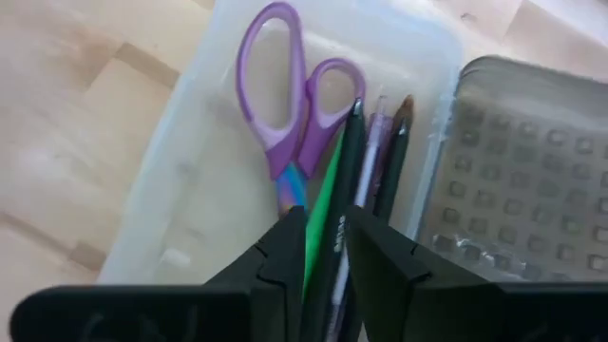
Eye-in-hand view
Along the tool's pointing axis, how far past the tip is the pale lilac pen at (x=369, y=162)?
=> 6.9 centimeters
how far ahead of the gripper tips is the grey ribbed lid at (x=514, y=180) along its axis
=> 8.0 centimeters
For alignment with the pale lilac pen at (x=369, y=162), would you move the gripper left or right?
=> Right
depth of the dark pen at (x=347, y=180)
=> 16.4 centimeters
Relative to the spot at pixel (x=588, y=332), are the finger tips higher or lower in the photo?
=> Higher
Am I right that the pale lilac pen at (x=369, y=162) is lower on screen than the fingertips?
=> No
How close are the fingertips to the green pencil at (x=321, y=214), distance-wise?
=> 5.2 centimeters
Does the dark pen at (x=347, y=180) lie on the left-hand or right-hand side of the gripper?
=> Right
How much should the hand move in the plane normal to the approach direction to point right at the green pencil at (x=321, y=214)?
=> Left by 0.1 centimeters, down by 2.3 centimeters
